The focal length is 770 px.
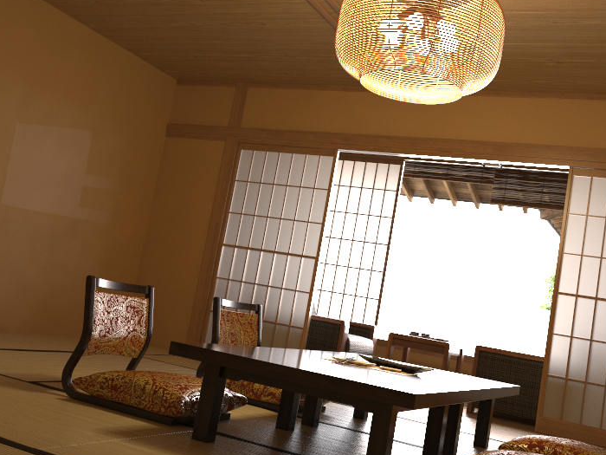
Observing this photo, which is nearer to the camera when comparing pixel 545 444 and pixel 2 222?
pixel 545 444

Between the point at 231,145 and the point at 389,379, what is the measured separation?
4.28 metres

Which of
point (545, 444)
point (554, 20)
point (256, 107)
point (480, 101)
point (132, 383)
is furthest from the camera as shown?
point (256, 107)

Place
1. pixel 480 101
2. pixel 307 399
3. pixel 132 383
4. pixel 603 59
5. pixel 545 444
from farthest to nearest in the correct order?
pixel 480 101
pixel 603 59
pixel 307 399
pixel 545 444
pixel 132 383

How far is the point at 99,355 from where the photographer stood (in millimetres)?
5379

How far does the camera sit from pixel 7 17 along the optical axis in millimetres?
5510

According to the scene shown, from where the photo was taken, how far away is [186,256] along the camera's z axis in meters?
6.97

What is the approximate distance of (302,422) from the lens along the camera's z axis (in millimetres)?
3879

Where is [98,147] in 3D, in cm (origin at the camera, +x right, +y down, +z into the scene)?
(-174, -68, 651)

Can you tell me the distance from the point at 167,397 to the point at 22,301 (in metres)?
3.20

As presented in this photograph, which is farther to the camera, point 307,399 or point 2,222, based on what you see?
point 2,222

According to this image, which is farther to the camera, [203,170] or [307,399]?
[203,170]

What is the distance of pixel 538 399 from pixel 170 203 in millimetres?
3618

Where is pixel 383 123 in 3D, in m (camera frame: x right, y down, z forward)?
(0.67, -0.87, 6.36)

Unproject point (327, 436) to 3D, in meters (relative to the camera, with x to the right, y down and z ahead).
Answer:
(0.12, 0.98, 3.64)

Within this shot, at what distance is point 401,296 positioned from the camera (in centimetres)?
1416

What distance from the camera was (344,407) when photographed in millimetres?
4905

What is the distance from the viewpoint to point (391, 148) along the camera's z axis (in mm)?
6288

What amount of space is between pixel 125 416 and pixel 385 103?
3.91 metres

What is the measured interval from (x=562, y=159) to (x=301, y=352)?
2.93 m

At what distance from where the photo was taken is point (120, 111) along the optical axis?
22.0 feet

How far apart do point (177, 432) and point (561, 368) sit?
231 inches

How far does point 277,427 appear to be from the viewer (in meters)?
3.63
